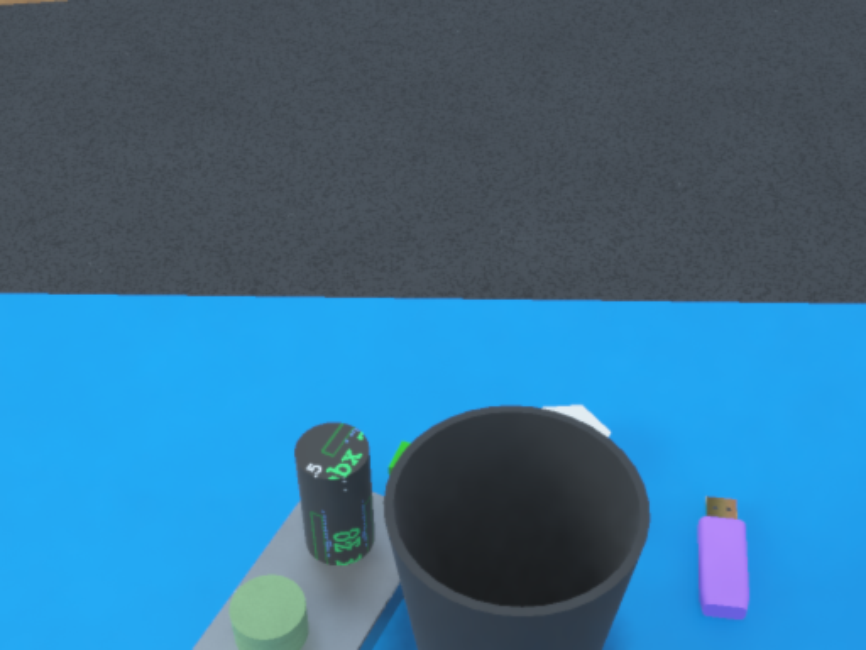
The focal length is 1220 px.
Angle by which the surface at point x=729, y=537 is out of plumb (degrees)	90°
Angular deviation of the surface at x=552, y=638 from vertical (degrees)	7°
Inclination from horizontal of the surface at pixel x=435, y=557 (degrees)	83°
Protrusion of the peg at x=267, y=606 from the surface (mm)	15 mm
